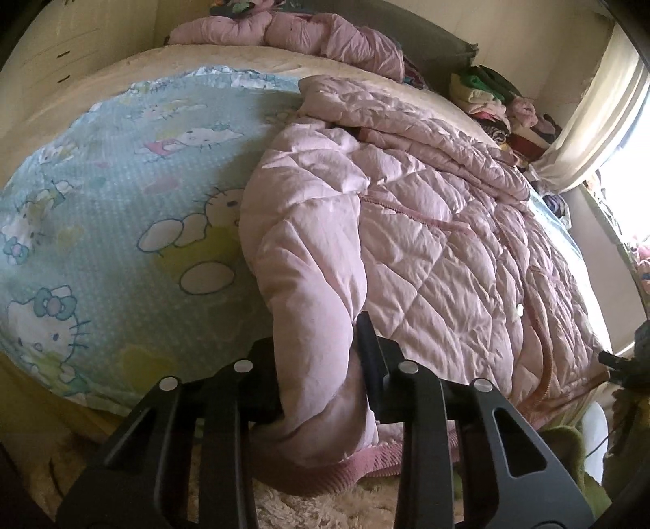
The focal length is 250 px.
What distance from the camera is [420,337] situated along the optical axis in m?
0.141

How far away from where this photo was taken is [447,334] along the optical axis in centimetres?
14.7

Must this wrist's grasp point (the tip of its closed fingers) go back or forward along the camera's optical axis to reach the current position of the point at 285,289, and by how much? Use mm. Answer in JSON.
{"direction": "back", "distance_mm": 37}

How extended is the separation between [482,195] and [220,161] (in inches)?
14.42

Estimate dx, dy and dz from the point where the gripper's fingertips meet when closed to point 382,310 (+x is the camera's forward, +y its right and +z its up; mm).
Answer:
(16, 35, 4)

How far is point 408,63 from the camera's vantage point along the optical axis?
3.783 ft

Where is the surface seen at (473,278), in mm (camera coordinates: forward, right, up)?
(182, 125, -16)

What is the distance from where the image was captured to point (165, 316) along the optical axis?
0.417 ft

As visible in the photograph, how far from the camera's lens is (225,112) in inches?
12.32

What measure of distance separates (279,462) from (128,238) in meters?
0.175

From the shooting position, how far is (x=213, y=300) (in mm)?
143

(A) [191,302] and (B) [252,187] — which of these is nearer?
(A) [191,302]

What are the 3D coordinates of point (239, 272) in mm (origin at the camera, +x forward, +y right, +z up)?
(160, -56, -8)

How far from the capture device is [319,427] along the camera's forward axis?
0.072 meters

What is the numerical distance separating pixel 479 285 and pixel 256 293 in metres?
0.175

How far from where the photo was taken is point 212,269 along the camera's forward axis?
0.507 ft

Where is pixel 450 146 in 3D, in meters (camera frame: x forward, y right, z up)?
(0.305, 0.184, 0.165)

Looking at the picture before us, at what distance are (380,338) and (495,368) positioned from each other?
5.01 inches

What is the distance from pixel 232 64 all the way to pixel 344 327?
2.893 ft

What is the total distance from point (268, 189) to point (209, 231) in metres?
0.056

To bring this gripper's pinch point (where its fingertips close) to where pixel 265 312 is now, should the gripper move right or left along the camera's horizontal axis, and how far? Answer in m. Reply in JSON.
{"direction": "left", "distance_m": 0.036}

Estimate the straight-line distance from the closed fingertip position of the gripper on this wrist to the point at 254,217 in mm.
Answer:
74

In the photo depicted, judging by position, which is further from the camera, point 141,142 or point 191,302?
point 141,142

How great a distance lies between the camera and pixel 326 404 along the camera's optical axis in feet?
0.248

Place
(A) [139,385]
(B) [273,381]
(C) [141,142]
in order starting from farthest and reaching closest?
(C) [141,142] → (A) [139,385] → (B) [273,381]

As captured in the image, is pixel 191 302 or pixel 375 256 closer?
pixel 191 302

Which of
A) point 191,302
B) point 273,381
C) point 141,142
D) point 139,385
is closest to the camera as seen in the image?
point 273,381
